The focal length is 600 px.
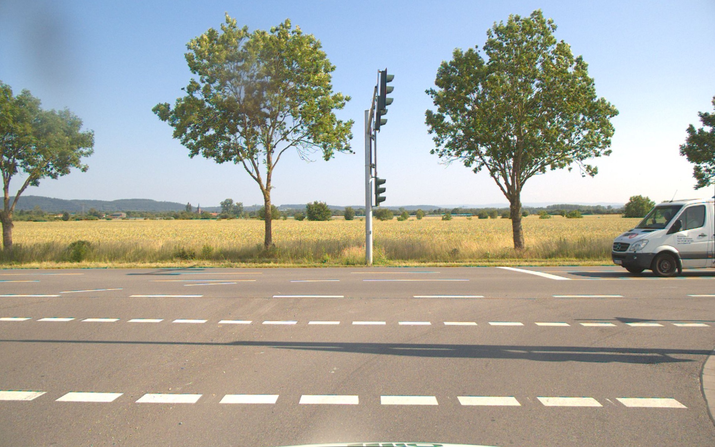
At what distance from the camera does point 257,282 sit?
1601 cm

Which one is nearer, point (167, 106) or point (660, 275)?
point (660, 275)

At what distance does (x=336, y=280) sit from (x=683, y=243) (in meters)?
10.4

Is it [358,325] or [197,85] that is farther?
[197,85]

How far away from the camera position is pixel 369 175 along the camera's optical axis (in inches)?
982

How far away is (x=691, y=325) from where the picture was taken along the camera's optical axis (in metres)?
8.93

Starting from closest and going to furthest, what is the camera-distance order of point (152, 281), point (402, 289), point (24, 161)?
point (402, 289)
point (152, 281)
point (24, 161)

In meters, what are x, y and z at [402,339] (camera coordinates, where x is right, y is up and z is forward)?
(0.58, -1.44, 7.84)

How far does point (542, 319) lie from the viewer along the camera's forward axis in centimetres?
953

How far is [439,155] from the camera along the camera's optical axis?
116 feet

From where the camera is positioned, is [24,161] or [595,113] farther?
[24,161]

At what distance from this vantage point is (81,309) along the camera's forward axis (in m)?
10.7

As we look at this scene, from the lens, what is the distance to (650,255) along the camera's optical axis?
1782 cm

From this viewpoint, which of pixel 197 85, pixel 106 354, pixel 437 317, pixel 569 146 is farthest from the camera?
pixel 569 146

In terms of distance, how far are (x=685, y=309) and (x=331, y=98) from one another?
2280 cm

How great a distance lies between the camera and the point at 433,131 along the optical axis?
116 ft

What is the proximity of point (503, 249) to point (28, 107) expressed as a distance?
87.4ft

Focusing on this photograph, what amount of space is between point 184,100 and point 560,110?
72.7 ft

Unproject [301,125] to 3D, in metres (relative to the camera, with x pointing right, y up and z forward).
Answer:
(-2.93, 4.95, 31.79)

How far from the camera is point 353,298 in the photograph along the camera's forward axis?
1252cm

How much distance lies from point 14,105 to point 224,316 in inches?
1140

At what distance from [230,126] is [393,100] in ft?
51.1

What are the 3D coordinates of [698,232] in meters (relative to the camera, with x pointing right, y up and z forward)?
(10.16, -0.24, 17.85)
